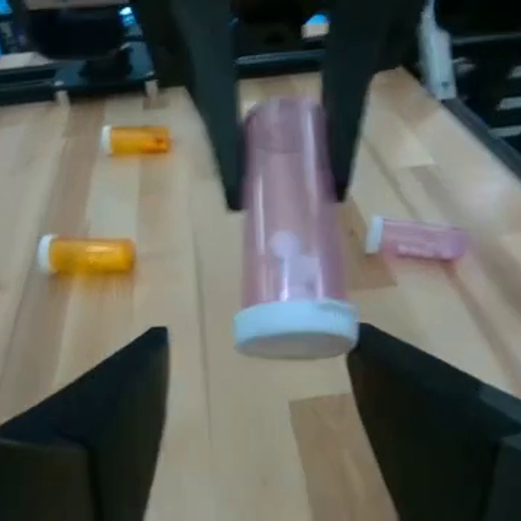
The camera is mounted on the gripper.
Operator: Would the pink bottle at (298, 317) need a longer hook than the small orange bottle at (67, 255) to pull it in to the camera?
a: no
b: yes
Robot: a: no
Operator: If the gripper moved right, as seen from its wrist camera, would that carry it toward the small orange bottle at (67, 255)?
a: yes
b: no
Robot: b: no
Operator: To make 'the small orange bottle at (67, 255) is ___ the camera than the pink bottle at (298, 317)' true, which would you put in the blank, farther from or closer to?
a: closer to
b: farther from
Robot: b: farther from
Operator: If the small orange bottle at (67, 255) switched sides relative to the gripper, would it end up on the camera's right?
a: no
b: yes
Robot: b: yes
